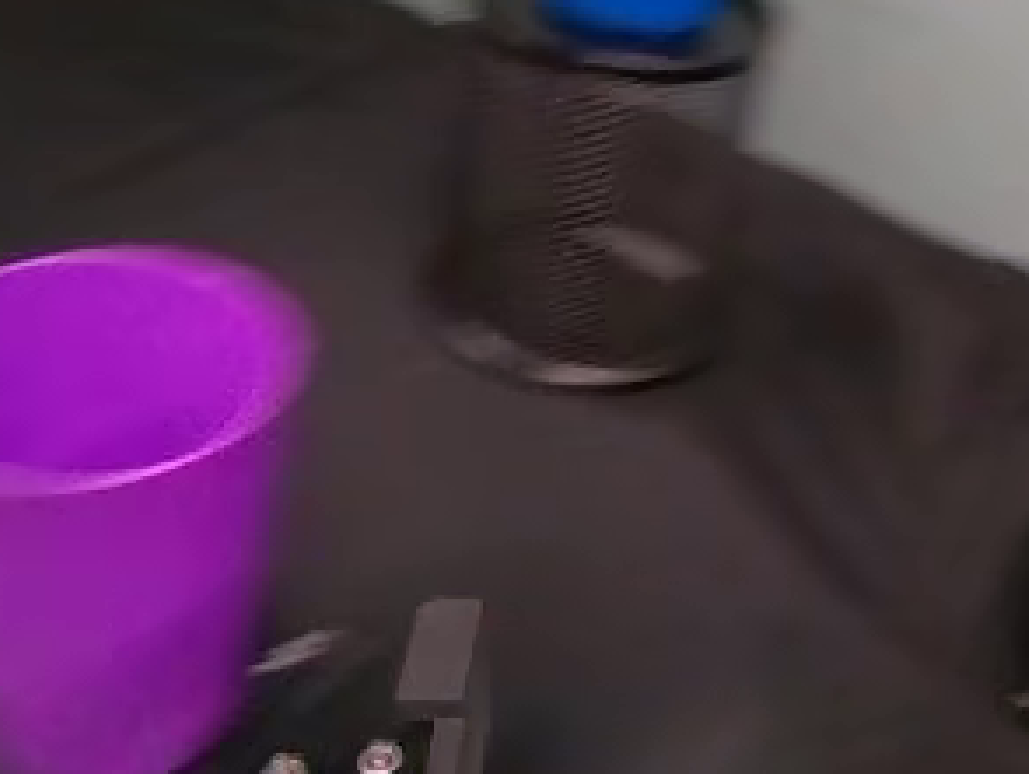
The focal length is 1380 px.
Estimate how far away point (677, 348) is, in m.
0.376
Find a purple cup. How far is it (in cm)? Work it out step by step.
Pixel: (64, 418)
Opposite edges: (35, 259), (216, 737)
Size in pixels = sqrt((216 - 35)**2 + (737 - 259)**2) = 511 px
True size ~ 9.3 cm
Distance from the camera = focal length * true size / size in pixels = 1380 * 9.3 / 511 = 25.1 cm
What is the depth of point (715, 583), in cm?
31.5
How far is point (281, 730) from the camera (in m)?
0.259
